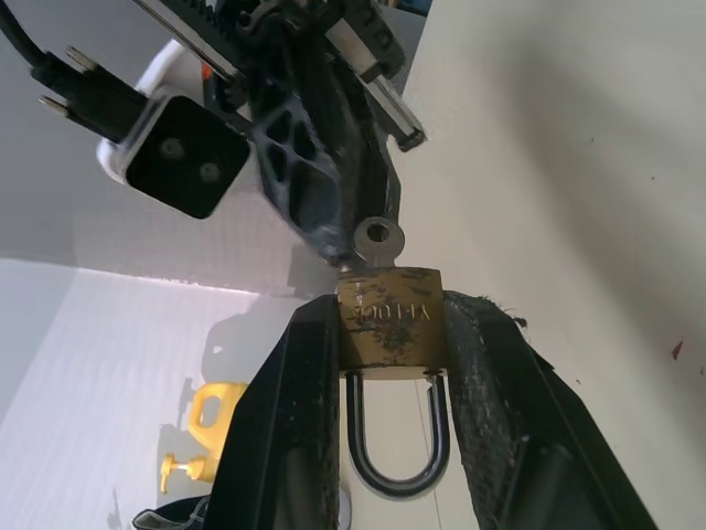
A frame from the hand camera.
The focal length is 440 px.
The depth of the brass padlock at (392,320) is 9.1 centimetres.
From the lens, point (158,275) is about 82.3 centimetres away.
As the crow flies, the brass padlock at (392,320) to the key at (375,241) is 2.2 centimetres.
